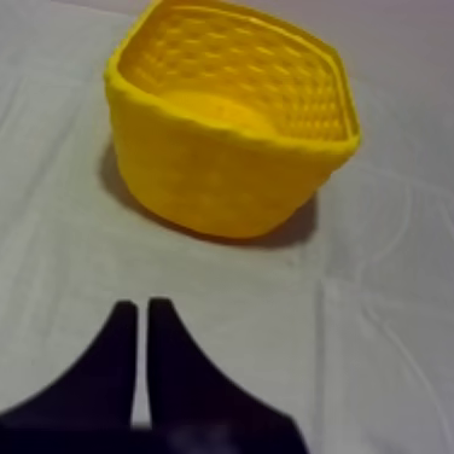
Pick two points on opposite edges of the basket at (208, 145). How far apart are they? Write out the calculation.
Real size ≈ 16.0 cm
Opposite edges: (106, 69), (336, 168)
Size in pixels = √((336 − 106)² + (168 − 69)²) = 250 px
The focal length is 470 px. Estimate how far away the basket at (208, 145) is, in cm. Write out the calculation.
Distance = focal length × real size ÷ size in pixels = 470 × 16.0 ÷ 250 = 30.1 cm
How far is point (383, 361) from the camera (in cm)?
30.2
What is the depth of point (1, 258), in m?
0.307
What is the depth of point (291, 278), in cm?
34.1
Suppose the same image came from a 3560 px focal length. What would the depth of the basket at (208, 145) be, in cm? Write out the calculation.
Distance = focal length × real size ÷ size in pixels = 3560 × 16.0 ÷ 250 = 227.8 cm
